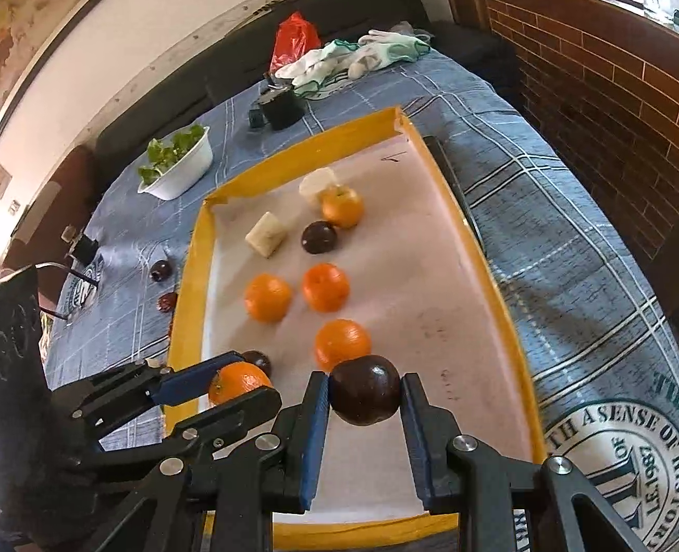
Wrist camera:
### Point <154, 250> — depth? [inches]
Estimated at 14.9in.

### Point <139, 145> is less than 40in from camera, true? True or false?
False

### Find the depth of point <455, 489>. [inches]
2.4in.

### Point <109, 425> — depth? [inches]
Somewhere near 5.2in.

### Which is at less depth: point <118, 220> or point <159, 410>?
Point <159, 410> is closer to the camera.

### Depth estimate for point <436, 241>, please. [inches]
Maybe 8.9in.

### If you stretched a string from point <436, 241> straight to point <455, 489>, how long would it be? [inches]
roughly 7.3in

### Compute the norm of the vector from point <109, 425> to point <118, 220>. [inches]
Straight line: 23.1in.

